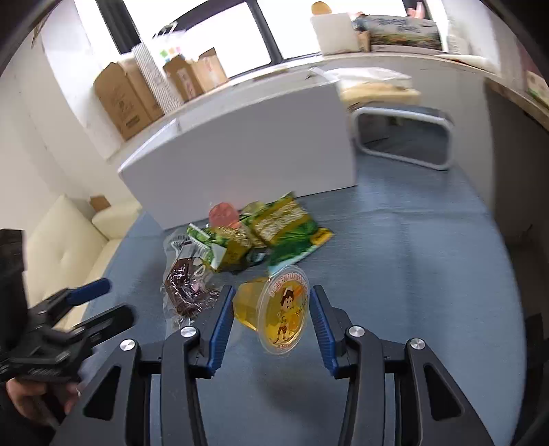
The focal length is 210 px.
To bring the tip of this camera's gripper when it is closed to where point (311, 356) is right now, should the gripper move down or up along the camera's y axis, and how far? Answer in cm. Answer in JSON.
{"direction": "down", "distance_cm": 4.6}

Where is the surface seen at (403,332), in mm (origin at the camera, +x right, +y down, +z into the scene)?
(91, 65, 113)

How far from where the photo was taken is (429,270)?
131 mm

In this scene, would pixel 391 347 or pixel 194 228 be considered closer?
pixel 391 347

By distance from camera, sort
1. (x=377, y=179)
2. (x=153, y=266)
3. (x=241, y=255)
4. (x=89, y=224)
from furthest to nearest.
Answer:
(x=89, y=224)
(x=153, y=266)
(x=377, y=179)
(x=241, y=255)

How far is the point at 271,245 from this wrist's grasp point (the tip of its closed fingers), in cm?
5.5

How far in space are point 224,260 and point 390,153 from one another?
24.5cm

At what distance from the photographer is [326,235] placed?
7.41 inches

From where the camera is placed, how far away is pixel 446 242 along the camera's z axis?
137 millimetres

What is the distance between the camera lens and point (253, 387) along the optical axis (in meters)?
0.12

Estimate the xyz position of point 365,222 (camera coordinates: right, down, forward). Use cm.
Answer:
(8.9, -1.4, 18.5)

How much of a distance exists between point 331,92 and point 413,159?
0.478ft

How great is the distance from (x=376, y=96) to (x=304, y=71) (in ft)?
0.44

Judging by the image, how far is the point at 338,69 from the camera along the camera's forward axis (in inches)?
9.00

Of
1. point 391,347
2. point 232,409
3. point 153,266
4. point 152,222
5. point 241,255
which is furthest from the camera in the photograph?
point 152,222

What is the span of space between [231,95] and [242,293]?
0.36 metres

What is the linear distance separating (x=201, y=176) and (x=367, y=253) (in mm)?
190

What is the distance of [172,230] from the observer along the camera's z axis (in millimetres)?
292

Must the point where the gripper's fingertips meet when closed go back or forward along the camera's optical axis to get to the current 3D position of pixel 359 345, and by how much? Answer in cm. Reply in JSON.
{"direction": "back", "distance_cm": 6.3}

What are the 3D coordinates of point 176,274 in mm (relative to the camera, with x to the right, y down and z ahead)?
(-100, 40, 207)

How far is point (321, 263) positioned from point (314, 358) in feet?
0.26

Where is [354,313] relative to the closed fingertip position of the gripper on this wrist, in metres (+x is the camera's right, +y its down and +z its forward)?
(0.060, 0.018, 0.007)

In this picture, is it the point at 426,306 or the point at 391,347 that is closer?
the point at 391,347

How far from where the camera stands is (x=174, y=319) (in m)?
0.18

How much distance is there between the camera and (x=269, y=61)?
2.452 feet

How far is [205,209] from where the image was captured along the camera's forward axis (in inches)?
10.38
